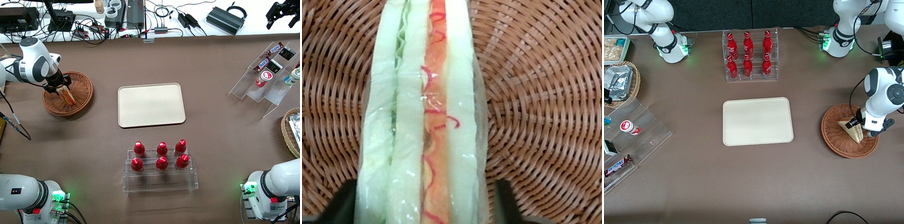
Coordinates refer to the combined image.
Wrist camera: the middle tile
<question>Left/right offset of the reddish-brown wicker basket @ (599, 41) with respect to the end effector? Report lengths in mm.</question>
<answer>102 to the right</answer>
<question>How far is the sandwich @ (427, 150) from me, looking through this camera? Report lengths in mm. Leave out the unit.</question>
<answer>145</answer>
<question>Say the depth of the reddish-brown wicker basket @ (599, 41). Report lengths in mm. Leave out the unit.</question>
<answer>219</answer>
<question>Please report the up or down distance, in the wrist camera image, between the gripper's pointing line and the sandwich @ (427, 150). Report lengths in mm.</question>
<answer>27 up</answer>
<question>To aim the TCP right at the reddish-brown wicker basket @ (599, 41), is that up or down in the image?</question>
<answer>up</answer>
